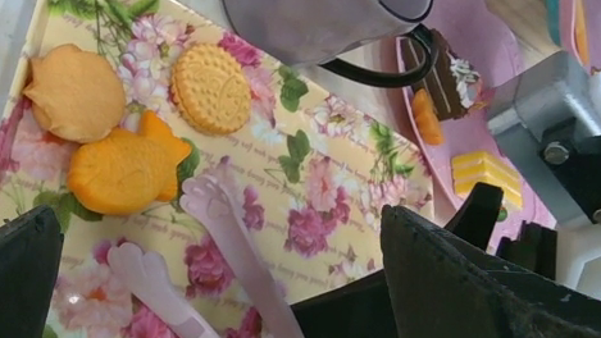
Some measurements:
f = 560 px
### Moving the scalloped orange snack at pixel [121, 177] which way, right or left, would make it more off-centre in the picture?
left

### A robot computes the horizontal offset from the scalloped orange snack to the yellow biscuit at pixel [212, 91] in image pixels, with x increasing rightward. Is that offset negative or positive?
positive

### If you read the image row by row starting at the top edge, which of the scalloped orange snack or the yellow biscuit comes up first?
the yellow biscuit

